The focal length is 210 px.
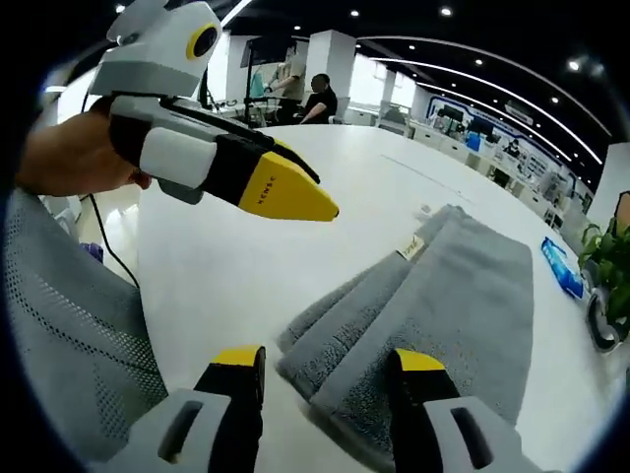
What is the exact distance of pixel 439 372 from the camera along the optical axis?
0.07 m

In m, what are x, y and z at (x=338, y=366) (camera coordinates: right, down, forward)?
(0.008, 0.066, 0.107)

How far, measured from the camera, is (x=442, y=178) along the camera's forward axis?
464 millimetres

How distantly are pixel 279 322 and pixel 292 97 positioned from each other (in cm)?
240.9

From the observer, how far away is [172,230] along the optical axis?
19.8 cm

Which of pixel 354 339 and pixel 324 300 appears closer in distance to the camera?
pixel 354 339

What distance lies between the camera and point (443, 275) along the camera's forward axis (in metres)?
0.17

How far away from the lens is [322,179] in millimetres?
319

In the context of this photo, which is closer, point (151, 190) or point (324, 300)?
point (324, 300)

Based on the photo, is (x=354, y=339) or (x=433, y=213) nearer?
(x=354, y=339)

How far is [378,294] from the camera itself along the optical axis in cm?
15.2

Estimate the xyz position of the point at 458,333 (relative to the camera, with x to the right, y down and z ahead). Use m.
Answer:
(0.105, 0.064, 0.129)

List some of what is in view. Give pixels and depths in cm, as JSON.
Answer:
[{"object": "towel", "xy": [443, 315], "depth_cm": 14.1}]

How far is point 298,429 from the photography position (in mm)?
87

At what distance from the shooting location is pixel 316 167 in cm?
36.0

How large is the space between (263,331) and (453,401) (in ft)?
0.40

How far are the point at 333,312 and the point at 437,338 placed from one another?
0.08 metres

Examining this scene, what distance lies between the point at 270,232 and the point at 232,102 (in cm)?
295.6
